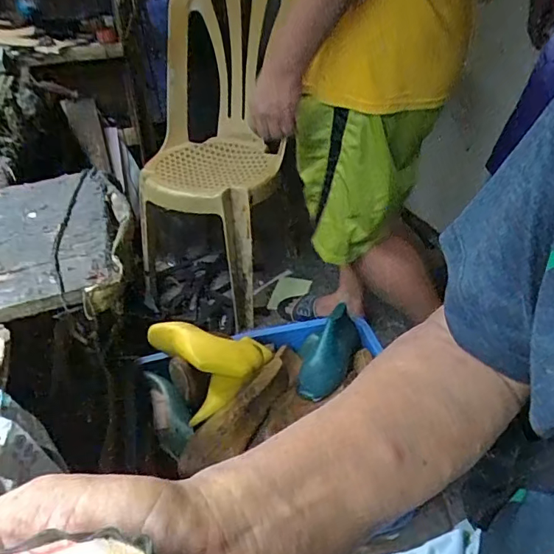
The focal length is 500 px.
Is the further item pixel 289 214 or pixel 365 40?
pixel 289 214

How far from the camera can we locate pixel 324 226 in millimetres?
1032

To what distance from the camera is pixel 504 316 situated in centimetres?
28.9

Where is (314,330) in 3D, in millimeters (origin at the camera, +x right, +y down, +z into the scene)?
(83, 116, 1080)

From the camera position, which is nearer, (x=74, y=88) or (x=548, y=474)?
(x=548, y=474)

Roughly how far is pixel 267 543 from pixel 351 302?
124.3 centimetres

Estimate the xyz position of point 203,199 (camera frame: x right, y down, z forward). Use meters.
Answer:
(-0.184, -0.195, 1.244)

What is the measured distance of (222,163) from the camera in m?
1.50

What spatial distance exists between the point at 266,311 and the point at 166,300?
322mm

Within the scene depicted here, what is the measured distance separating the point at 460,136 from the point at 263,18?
0.67 metres

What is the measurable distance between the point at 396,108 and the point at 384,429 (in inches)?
27.40

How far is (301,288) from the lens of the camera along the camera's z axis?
1643 mm

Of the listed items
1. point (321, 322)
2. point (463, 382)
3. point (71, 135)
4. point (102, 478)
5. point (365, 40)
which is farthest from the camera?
point (71, 135)

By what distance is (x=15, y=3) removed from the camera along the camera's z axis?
1.20 metres

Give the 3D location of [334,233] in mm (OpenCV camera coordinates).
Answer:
(117, -88, 1012)

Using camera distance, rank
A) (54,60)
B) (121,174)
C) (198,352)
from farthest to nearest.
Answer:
(121,174) → (54,60) → (198,352)

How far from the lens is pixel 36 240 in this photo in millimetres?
540

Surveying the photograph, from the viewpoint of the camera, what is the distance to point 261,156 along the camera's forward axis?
1.48m

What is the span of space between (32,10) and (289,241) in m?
0.91

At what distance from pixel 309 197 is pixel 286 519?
2.931ft

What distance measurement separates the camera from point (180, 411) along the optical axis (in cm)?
94.8

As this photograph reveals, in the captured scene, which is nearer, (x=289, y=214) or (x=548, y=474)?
(x=548, y=474)

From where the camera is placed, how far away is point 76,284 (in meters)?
0.48
